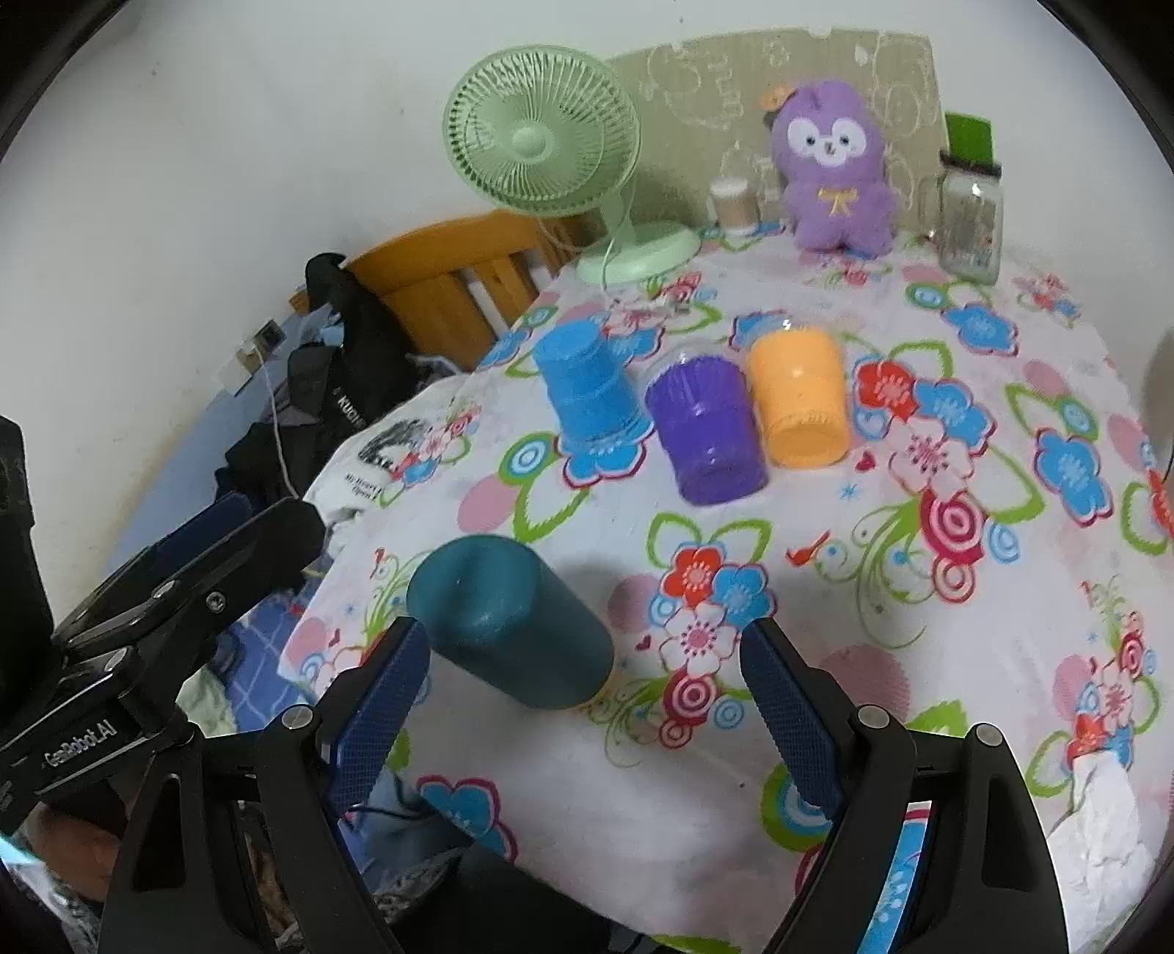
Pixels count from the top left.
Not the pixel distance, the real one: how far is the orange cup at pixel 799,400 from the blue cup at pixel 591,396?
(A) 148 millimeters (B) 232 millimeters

(A) 148 millimeters

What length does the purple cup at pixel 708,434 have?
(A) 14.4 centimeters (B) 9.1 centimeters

(B) 9.1 centimeters

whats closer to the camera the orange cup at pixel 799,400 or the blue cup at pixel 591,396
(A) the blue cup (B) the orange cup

(B) the orange cup

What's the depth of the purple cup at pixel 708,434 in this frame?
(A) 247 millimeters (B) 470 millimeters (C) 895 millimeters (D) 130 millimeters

(A) 247 millimeters

